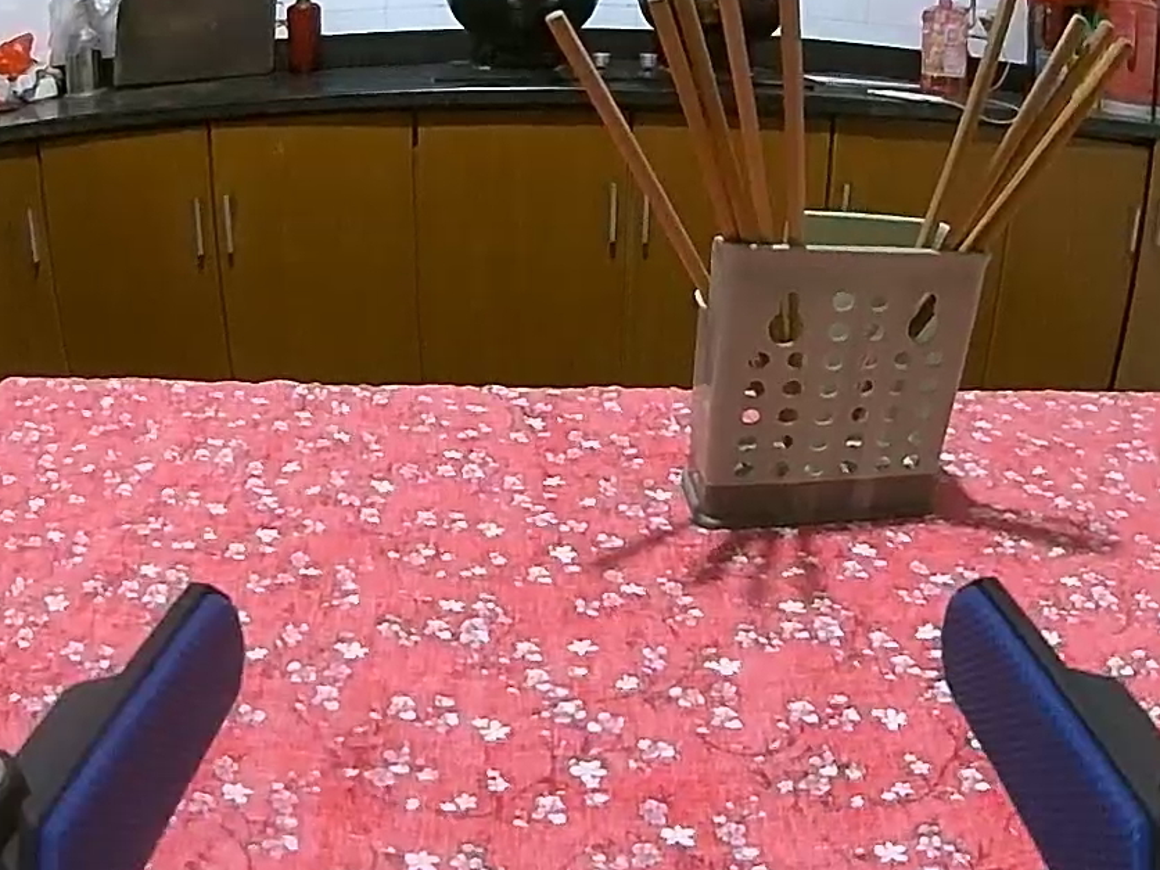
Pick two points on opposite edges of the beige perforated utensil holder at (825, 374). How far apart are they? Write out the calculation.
True size: about 15.5 cm
Edge pixels: (821, 522), (850, 215)
Size in the image = sqrt((850 - 821)^2 + (522 - 215)^2) = 308 px
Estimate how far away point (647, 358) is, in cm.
162.4
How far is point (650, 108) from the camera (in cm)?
145.6
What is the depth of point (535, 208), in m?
1.494
